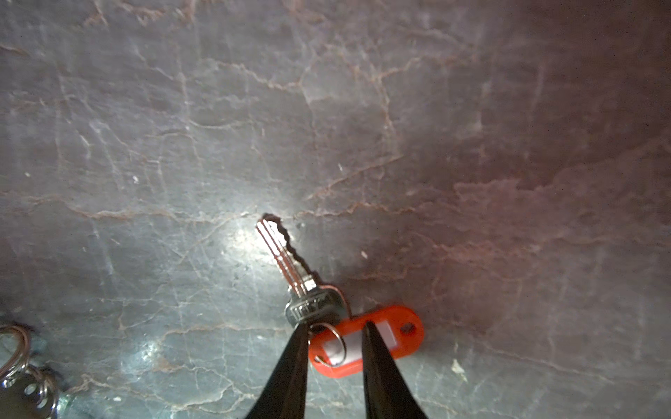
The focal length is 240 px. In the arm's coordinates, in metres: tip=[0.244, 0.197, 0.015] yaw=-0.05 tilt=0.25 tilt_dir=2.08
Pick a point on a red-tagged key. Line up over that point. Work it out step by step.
Red-tagged key: pixel (336, 360)
Where the gripper would land: (329, 334)
Gap right in the image ~ 0.004 m
Gap up in the image ~ -0.012 m
Image right, in the arm's axes = (cos(yaw), sin(yaw)) = (cos(-0.05), sin(-0.05)) = (0.999, -0.050)
Image up, in the arm's axes = (-sin(yaw), cos(yaw)) = (0.050, 0.999)
Move = gap right * image right + gap up * image up = 0.004 * (0.999, -0.050) + (-0.012) * (0.050, 0.999) = (0.003, -0.012) m
Target = tip + move = (0.244, 0.197) + (0.003, -0.012) = (0.247, 0.185) m
Length of the move = sqrt(0.003**2 + (-0.012)**2) = 0.012 m
Lined up before moving (within 0.02 m)? 0.012 < 0.02, so yes
